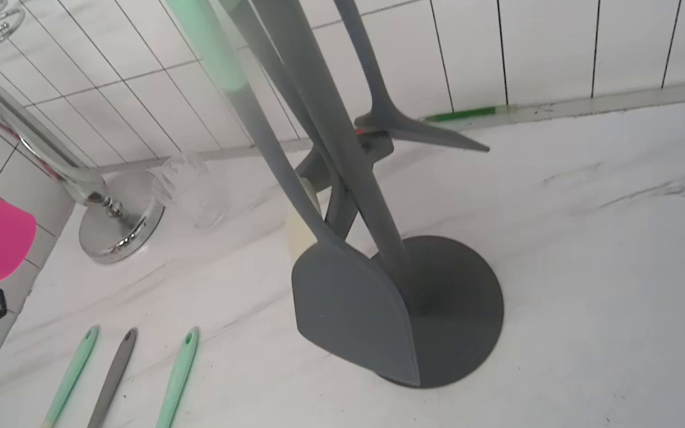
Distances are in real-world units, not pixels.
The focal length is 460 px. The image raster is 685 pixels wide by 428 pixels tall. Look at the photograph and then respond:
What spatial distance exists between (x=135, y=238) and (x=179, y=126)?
175 mm

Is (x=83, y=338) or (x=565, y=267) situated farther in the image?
(x=83, y=338)

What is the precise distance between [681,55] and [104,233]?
0.700 meters

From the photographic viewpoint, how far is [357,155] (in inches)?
10.99

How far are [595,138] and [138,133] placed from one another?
620 mm

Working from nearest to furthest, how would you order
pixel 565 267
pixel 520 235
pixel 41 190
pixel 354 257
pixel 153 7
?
pixel 354 257 < pixel 565 267 < pixel 520 235 < pixel 153 7 < pixel 41 190

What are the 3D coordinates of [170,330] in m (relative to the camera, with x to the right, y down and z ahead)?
(-0.206, 0.129, 0.519)

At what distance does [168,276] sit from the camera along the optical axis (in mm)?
568

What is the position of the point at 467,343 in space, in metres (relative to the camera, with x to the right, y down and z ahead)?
(0.102, 0.102, 0.401)

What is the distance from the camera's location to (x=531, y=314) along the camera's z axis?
0.400 m

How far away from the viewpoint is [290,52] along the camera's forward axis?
0.221 metres

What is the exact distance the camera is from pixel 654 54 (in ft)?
1.543

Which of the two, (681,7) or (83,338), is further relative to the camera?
(83,338)

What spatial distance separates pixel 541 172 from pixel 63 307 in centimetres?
63.0

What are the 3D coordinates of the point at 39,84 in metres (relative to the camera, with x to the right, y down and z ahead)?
(-0.476, -0.188, 0.663)

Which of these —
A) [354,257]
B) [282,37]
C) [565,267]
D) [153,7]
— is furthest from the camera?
[153,7]

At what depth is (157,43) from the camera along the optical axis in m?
0.562

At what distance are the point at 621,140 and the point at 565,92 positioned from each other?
0.085 metres

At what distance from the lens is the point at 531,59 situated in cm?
49.6

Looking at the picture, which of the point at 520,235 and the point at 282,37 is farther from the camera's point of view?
the point at 520,235

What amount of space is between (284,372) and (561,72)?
39.8 centimetres

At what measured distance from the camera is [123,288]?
0.589 metres

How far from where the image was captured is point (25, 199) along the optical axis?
736mm
